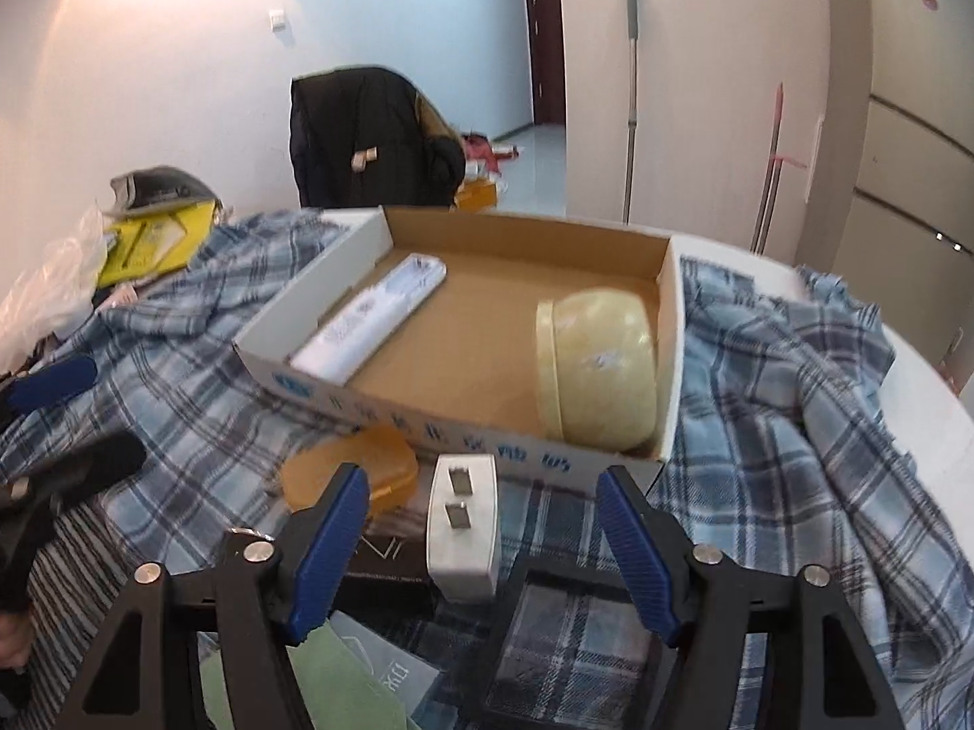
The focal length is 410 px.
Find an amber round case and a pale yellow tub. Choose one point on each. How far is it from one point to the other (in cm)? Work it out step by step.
Amber round case: at (379, 457), depth ≈ 17.6 cm
Pale yellow tub: at (598, 368), depth ≈ 14.7 cm
Offset across the image ≈ 9.6 cm
Depth offset = 17.6 - 14.7 = 2.9 cm
Distance = sqrt(offset across the image^2 + depth offset^2) = sqrt(9.6^2 + 2.9^2) = 10.0 cm
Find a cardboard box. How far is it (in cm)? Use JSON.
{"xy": [373, 415], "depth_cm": 19.6}
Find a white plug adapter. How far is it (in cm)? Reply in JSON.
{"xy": [464, 529], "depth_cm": 12.5}
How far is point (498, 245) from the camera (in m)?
0.317
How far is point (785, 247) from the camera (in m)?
1.168
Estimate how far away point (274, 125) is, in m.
1.545
